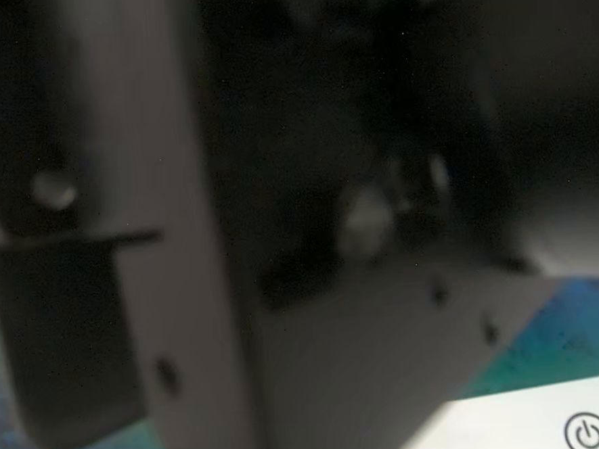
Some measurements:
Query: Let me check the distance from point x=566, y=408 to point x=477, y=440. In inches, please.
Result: About 1.1 in.
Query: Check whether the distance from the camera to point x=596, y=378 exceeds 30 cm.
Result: No.
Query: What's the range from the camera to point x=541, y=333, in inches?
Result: Close to 6.3 in.
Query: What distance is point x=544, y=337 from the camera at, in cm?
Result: 16.0 cm or so.
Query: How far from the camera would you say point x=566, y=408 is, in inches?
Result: 6.1 in or so.
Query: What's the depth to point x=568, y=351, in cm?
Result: 15.9 cm or so.
